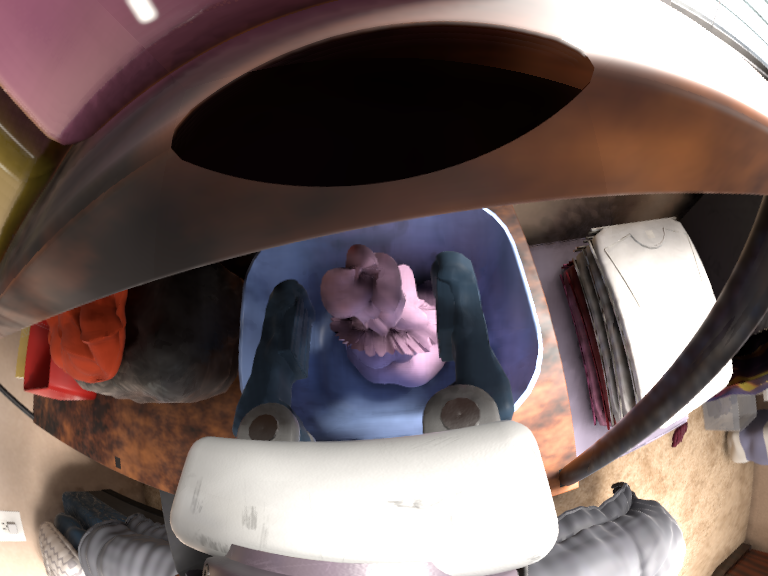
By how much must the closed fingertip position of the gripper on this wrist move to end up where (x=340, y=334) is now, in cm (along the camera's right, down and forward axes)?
(-1.8, 2.5, 3.4)

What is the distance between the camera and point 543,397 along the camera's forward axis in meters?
0.20

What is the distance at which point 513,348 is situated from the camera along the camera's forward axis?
0.510ft

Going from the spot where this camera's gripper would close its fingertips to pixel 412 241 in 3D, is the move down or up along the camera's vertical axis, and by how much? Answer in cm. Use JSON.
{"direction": "up", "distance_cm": 3.2}

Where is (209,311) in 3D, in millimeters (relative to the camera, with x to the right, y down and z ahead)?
(-137, 18, 202)

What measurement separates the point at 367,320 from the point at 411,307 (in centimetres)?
2.3

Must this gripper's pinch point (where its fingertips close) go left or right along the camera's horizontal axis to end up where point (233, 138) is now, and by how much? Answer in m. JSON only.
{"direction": "left", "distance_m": 0.016}

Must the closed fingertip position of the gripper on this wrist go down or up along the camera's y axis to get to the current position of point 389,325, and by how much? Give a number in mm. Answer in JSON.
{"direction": "down", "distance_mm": 19}

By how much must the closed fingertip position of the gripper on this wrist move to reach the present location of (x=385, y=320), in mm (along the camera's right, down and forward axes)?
(7, 15, 18)

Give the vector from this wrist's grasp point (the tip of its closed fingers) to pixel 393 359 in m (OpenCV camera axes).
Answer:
(0.012, 0.043, 0.052)

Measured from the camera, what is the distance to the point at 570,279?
0.44m

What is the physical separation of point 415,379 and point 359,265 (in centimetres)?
11.1

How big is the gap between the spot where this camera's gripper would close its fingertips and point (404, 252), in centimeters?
9.4

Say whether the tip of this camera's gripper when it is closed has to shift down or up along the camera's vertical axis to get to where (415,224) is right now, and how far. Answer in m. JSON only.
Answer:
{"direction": "up", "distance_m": 0.041}

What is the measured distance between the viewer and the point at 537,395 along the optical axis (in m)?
0.20

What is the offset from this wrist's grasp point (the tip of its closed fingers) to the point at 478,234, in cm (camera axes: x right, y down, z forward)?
(6.5, -3.4, 5.3)

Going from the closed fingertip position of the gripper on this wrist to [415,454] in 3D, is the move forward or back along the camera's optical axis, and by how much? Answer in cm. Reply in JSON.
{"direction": "back", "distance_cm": 8.1}

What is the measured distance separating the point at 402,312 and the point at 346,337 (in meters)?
0.04

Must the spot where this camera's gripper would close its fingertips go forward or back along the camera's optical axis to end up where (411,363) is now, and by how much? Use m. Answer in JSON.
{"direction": "forward", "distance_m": 0.055}

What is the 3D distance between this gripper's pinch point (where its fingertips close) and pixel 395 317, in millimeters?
22
